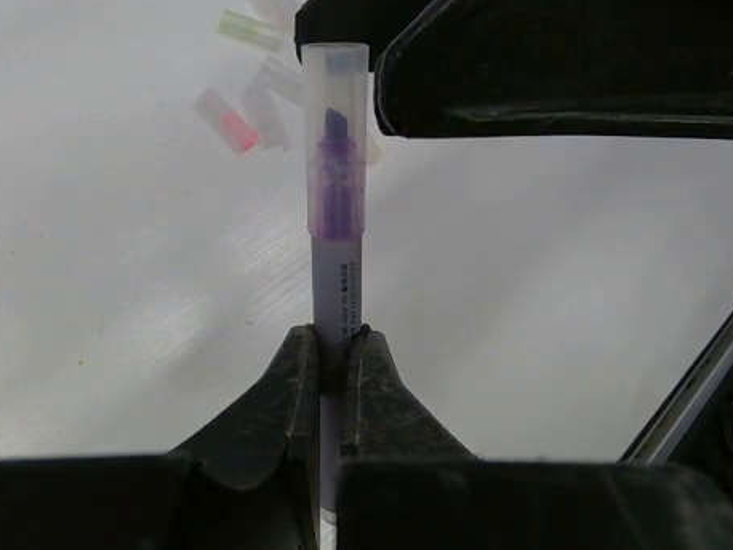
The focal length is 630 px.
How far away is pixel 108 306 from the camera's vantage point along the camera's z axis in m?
0.310

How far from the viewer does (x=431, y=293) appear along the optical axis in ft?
1.240

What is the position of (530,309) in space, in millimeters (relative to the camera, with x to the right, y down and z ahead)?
(105, 22, 400)

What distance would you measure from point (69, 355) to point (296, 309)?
11.6 centimetres

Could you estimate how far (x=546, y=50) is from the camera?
0.094 metres

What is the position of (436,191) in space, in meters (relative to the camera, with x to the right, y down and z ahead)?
(0.044, -0.054, 0.401)

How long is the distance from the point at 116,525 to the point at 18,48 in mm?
369

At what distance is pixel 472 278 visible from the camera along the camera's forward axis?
0.391 metres

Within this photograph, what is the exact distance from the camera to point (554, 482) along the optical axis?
0.033 m

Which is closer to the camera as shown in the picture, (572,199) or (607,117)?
(607,117)

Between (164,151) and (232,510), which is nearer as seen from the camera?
(232,510)

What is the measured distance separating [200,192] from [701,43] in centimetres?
28.6

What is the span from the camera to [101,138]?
0.333m

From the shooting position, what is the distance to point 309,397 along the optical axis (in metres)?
0.101

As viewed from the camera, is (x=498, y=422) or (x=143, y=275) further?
(x=498, y=422)

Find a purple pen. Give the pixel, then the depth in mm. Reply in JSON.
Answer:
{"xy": [336, 255], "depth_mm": 137}

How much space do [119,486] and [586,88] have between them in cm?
8.9

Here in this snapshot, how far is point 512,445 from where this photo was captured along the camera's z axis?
1.205 feet
